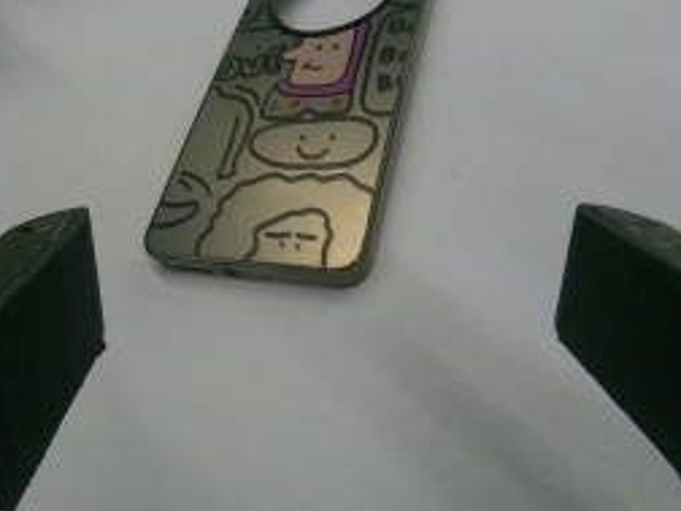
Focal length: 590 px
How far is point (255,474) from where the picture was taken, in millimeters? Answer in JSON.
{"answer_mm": 154}

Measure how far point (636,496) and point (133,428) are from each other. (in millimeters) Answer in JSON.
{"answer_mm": 131}

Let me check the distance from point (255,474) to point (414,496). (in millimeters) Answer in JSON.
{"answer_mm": 42}

